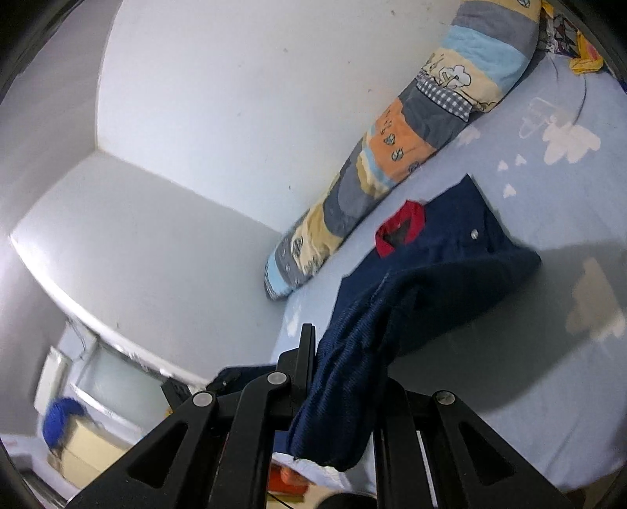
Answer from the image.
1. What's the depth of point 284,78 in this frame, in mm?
About 861 mm
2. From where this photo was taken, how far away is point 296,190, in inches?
About 53.0 in
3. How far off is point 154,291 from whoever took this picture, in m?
About 0.998 m
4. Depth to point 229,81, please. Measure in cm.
About 87.0 cm
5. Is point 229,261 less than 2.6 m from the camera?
Yes
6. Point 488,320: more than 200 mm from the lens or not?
Yes
